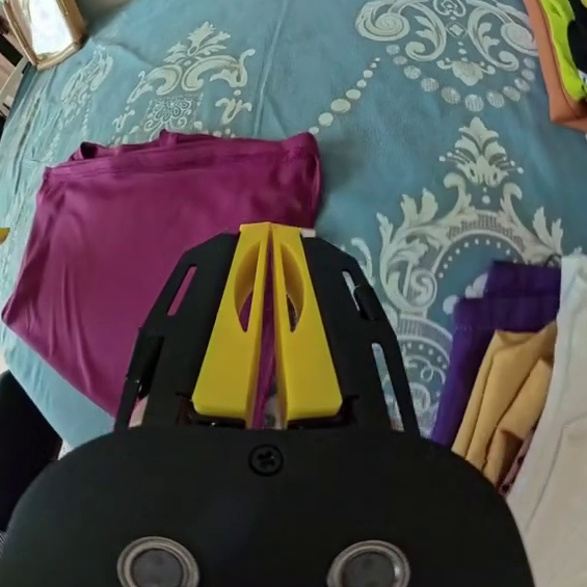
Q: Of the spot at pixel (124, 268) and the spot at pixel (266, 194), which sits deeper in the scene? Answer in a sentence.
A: Comparing how far the spot at pixel (124, 268) and the spot at pixel (266, 194) are from the camera, the farther is the spot at pixel (124, 268).
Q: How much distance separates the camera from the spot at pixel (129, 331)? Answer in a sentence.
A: The camera sees the spot at pixel (129, 331) at a depth of 38.4 cm.
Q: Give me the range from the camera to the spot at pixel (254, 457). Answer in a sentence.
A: The distance from the camera to the spot at pixel (254, 457) is 5.3 cm.
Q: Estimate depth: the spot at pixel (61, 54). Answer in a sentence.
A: The camera is separated from the spot at pixel (61, 54) by 67.1 cm.
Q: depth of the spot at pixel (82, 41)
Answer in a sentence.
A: The distance from the camera to the spot at pixel (82, 41) comes out to 64.1 cm.
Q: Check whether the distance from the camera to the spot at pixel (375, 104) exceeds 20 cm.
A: yes
